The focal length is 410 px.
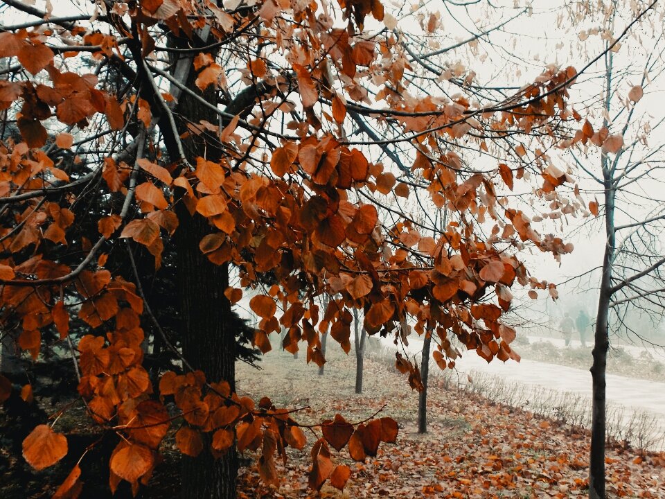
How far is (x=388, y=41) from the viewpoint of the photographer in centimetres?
254

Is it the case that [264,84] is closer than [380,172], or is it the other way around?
[380,172]

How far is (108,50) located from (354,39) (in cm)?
94

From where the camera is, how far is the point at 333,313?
1567 mm

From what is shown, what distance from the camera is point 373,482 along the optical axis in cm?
560

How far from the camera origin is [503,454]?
6.80m

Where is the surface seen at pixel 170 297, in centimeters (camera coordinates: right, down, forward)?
(-205, 61, 520)

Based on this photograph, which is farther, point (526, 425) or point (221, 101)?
point (526, 425)

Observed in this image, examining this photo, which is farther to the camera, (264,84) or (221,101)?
(221,101)

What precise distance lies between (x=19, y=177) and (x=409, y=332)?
5.98 ft

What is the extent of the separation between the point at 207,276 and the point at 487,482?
4.89 m

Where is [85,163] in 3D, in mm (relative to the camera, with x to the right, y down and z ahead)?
(-2359, -818, 3944)

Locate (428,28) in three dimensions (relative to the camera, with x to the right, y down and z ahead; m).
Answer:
(0.52, -1.19, 2.20)

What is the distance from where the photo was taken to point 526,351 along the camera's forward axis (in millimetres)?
36742

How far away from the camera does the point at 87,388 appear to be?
118 centimetres

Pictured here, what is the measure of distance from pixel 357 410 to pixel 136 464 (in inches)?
387

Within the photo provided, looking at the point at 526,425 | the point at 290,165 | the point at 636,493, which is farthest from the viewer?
the point at 526,425

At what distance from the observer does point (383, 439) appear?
1140 millimetres

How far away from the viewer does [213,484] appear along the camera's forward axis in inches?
105

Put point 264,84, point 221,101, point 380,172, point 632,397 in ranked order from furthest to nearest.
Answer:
1. point 632,397
2. point 221,101
3. point 264,84
4. point 380,172

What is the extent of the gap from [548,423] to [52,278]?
10571 mm

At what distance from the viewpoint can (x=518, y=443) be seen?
7.44 meters

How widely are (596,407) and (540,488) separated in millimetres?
1342
